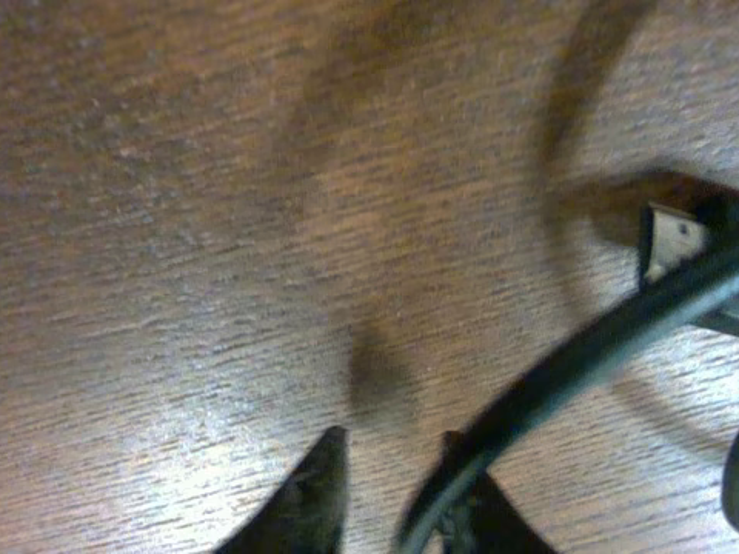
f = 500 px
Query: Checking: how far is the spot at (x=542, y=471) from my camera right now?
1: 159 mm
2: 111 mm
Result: 2
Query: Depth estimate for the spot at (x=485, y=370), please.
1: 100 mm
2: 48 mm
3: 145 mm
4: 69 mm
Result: 1
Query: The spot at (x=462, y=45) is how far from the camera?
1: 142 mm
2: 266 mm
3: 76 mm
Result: 3
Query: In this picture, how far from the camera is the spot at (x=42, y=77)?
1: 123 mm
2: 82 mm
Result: 2
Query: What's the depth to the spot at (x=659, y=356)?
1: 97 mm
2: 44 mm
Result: 1
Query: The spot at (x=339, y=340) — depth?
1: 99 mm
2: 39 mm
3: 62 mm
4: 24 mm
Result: 1
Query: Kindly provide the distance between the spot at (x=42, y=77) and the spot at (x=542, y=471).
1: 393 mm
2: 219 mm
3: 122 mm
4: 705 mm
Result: 3
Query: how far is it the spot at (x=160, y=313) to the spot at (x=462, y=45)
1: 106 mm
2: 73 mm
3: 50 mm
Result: 2
